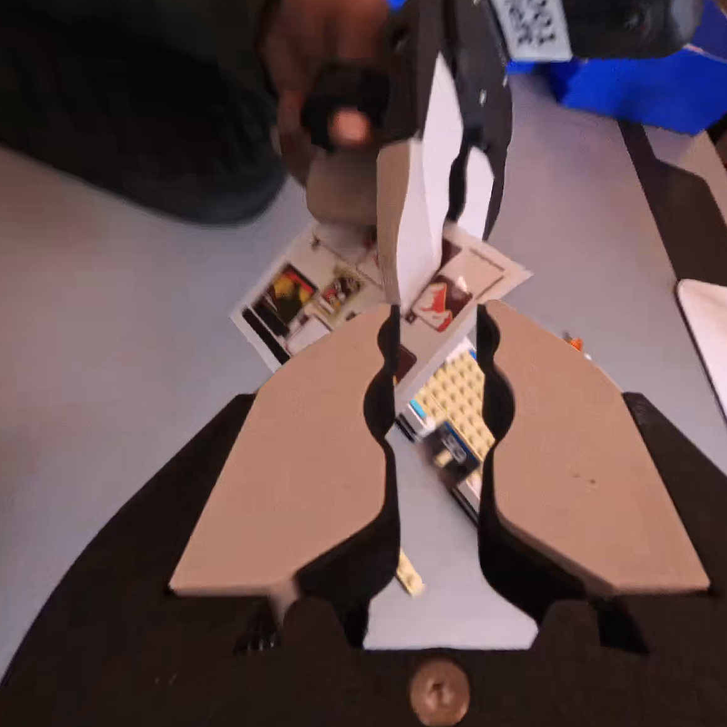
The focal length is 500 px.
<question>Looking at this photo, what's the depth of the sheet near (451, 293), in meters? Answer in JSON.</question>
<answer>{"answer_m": 0.160}</answer>
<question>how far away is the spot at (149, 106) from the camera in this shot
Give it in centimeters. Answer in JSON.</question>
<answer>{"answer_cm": 29.8}</answer>
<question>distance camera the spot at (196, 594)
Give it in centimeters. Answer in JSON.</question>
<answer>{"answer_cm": 6.8}</answer>
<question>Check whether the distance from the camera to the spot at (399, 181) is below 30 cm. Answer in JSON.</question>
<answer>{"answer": true}</answer>
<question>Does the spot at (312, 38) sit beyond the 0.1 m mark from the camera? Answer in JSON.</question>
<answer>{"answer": true}</answer>
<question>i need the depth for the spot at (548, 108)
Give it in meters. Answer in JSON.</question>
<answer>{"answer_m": 0.497}</answer>
